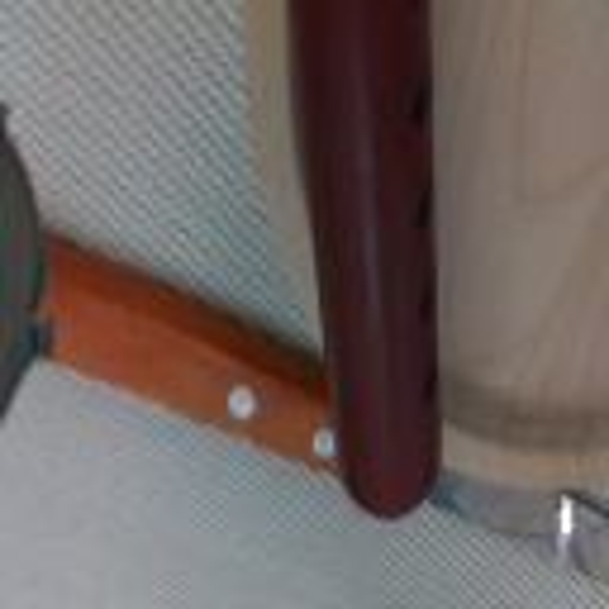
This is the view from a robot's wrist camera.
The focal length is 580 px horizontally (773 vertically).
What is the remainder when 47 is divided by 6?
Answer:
The remainder when 47 is divided by 6 is 5.
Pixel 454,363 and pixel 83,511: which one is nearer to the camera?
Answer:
Pixel 454,363.
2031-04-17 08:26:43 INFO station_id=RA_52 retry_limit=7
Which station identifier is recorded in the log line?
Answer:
The recorded station identifier is RA_52.
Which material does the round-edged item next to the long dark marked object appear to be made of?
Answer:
Pale wood
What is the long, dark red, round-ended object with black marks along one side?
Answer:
A dark red rod-like object
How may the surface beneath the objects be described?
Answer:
A light, woven-textured surface
